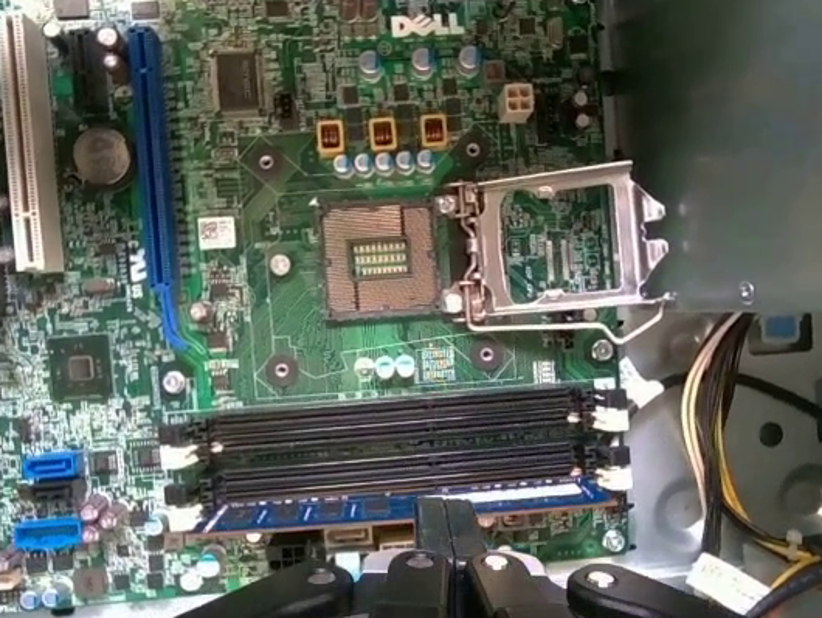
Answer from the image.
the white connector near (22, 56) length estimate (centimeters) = 8.6
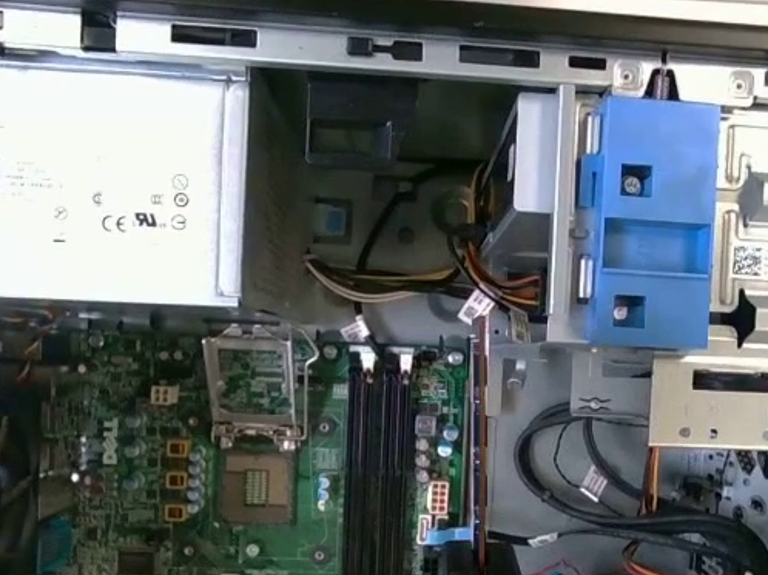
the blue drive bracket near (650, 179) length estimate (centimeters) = 8.1
